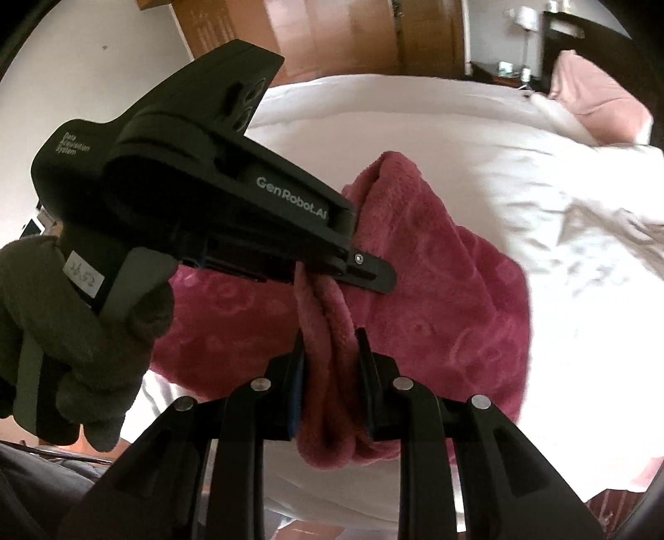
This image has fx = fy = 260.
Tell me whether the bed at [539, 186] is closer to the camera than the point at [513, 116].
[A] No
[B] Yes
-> B
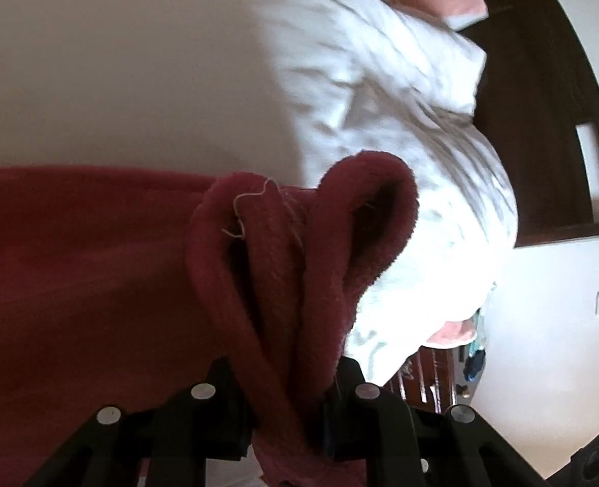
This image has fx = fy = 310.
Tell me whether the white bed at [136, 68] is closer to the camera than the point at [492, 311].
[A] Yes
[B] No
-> A
